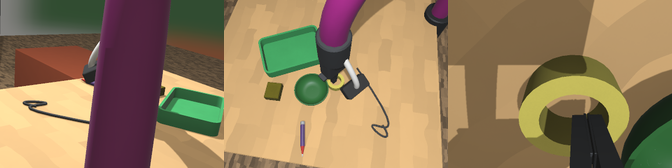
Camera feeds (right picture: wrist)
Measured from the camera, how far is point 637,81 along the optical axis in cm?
9.2

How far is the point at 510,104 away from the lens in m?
0.101

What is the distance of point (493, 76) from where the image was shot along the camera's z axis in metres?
0.090

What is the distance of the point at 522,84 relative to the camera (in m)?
0.093

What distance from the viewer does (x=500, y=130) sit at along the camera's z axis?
0.370ft

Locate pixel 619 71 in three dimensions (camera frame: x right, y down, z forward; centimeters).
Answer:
(3.0, -0.6, 8.8)

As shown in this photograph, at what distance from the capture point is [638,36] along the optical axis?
78mm

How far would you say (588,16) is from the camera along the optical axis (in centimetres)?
7.3

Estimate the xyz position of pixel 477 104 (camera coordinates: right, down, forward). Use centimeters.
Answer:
(-4.6, 1.1, 10.1)

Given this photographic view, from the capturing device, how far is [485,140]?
11.8 centimetres

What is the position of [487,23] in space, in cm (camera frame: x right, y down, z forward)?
(-3.1, -2.7, 7.5)

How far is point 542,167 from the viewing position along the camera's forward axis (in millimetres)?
135
